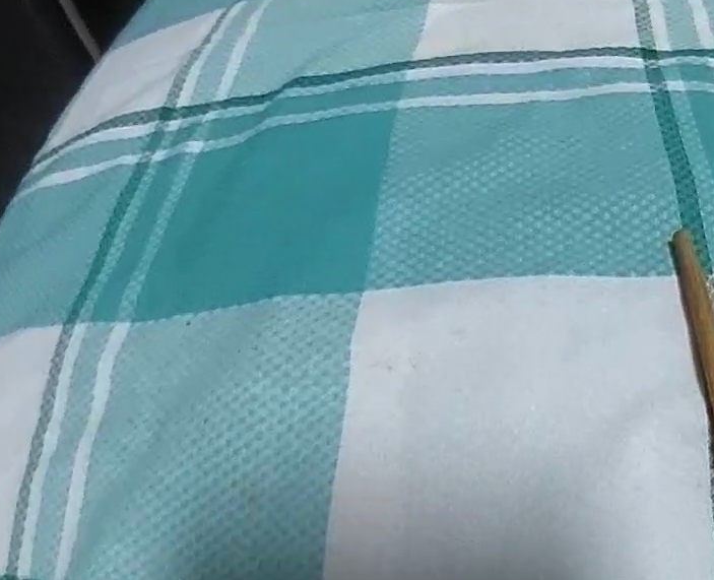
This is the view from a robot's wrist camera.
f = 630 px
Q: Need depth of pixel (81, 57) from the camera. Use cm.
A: 72.6 centimeters
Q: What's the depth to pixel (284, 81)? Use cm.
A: 22.3 centimeters
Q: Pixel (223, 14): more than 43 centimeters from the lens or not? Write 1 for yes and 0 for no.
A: 0
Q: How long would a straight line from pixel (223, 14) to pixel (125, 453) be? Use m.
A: 0.216 meters
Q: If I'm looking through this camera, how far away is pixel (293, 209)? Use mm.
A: 179 millimeters
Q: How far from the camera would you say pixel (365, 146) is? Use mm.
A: 186 millimeters
